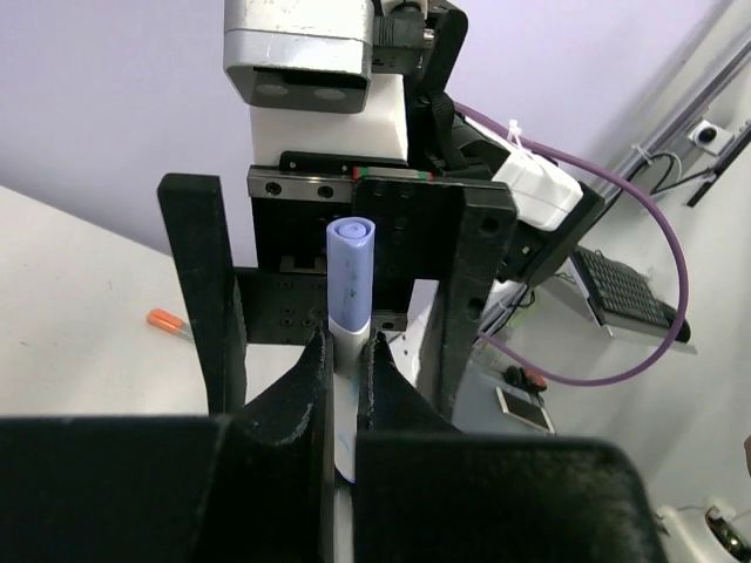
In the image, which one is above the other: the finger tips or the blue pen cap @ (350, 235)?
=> the blue pen cap @ (350, 235)
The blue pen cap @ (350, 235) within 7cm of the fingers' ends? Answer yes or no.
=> yes
